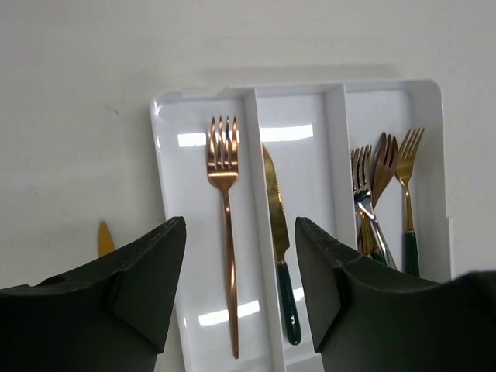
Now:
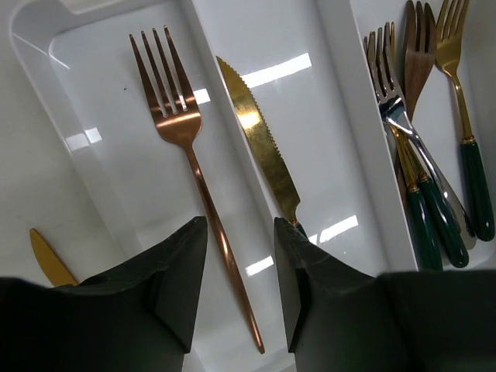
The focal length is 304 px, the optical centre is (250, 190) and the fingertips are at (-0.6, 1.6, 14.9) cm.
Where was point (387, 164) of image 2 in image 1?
[352, 235]
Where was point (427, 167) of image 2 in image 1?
[379, 243]
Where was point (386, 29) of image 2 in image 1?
[366, 148]
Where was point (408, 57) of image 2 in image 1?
[378, 168]
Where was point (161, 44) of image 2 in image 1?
[229, 126]
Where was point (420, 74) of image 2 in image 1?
[384, 179]
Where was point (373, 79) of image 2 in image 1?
[353, 176]
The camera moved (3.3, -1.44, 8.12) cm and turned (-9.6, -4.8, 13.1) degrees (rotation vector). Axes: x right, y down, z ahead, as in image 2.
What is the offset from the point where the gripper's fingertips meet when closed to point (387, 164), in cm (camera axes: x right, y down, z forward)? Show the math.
Same point in image 1: (352, 235)
Lens distortion: small
Without the rotation = (352, 235) rotated by (9.6, 4.8, -13.1) degrees = (383, 157)
Disparity in y = 157 - 164 = -7 px, too small to triangulate
Depth by eye ~ 18.9 cm
Right of the camera = (x - centre x) * depth / focal length = (387 - 250) * 18.9 / 304 = 8.5 cm
Down from the camera = (y - centre y) * depth / focal length = (164 - 190) * 18.9 / 304 = -1.6 cm
Offset = (right, down, depth) - fingertips = (8.5, -1.6, 18.9) - (-0.6, 1.6, 14.9) = (9.1, -3.2, 4.0) cm
If I closed now, would that point be between the fingertips? no
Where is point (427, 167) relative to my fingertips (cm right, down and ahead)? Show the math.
Same point in image 1: (379, 243)
Lens distortion: small
Without the rotation = (379, 243) rotated by (9.6, 4.8, -13.1) degrees = (412, 159)
Disparity in x = 412 - 427 = -15 px
Pixels from centre = 412 - 250 = 162 px
Depth = (focal length * move right - pixels from centre * move ahead) / disparity = (304 * 3.3 - 162 * 8.12) / (-15) = (1003.2 - 1315.44) / (-15) = -312.24 / (-15) = 20.8 cm
Right of the camera = (x - centre x) * depth / focal length = (427 - 250) * 20.8 / 304 = 12.1 cm
Down from the camera = (y - centre y) * depth / focal length = (167 - 190) * 20.8 / 304 = -1.6 cm
Offset = (right, down, depth) - fingertips = (12.1, -1.6, 20.8) - (-0.6, 1.6, 14.9) = (12.7, -3.2, 5.9) cm
If I closed now, would that point be between the fingertips? no
